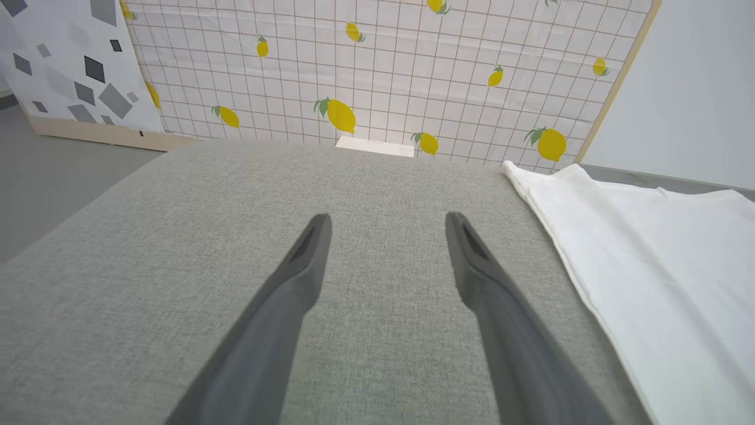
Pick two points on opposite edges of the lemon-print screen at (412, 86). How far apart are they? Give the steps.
True span ≈ 126.3 cm
Endpoints: (153, 86), (618, 86)
Span in the image = 618 - 153 = 465 px
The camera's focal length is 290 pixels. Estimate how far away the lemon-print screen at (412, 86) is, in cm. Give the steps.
Distance from the camera = focal length * true span / span in the image = 290 * 126.3 / 465 = 78.8 cm
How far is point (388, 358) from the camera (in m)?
0.148
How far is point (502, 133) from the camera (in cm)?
79.5
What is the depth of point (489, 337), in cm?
7.3
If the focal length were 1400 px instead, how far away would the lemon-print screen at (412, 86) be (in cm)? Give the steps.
Distance from the camera = focal length * true span / span in the image = 1400 * 126.3 / 465 = 380.3 cm
